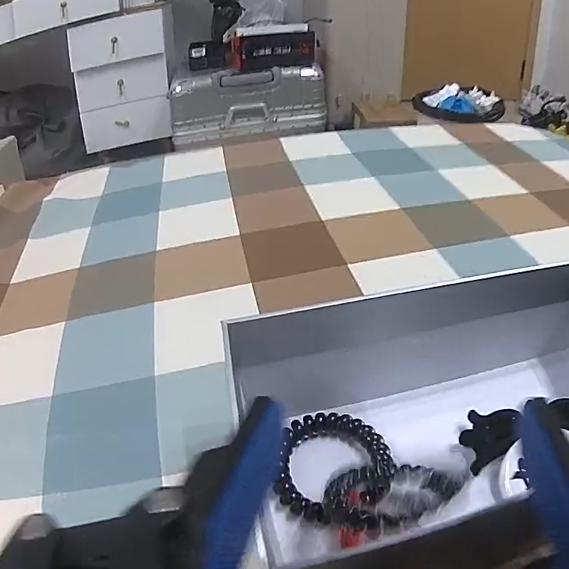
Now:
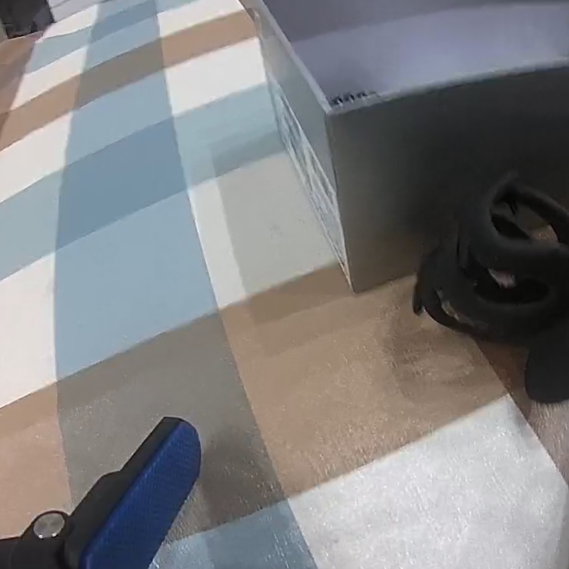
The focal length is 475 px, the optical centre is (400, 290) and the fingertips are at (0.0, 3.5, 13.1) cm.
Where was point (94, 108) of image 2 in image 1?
[85, 327]
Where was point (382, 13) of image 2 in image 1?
[363, 338]
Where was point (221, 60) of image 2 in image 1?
[206, 308]
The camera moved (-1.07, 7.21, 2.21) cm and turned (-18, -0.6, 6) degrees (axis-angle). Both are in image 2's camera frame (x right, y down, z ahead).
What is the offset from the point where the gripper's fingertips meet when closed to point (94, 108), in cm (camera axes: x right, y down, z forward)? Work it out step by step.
In image 1: (85, 327)
Lens distortion: too large to triangulate
Depth by eye ≈ 21.8 cm
Right of the camera ≈ -17.7 cm
Down from the camera ≈ -10.5 cm
From the fingertips = (right, down, depth) − fingertips = (-17.7, -10.5, 21.8) − (0.0, 3.5, 13.1) = (-17.7, -14.0, 8.7) cm
Between the fingers? no
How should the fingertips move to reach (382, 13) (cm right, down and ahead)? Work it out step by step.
In image 1: (363, 338)
Lens distortion: too large to triangulate
Depth by eye ≈ 16.5 cm
Right of the camera ≈ -0.7 cm
Down from the camera ≈ -11.0 cm
From the fingertips = (right, down, depth) − fingertips = (-0.7, -11.0, 16.5) − (0.0, 3.5, 13.1) = (-0.7, -14.5, 3.4) cm
Between the fingers? no
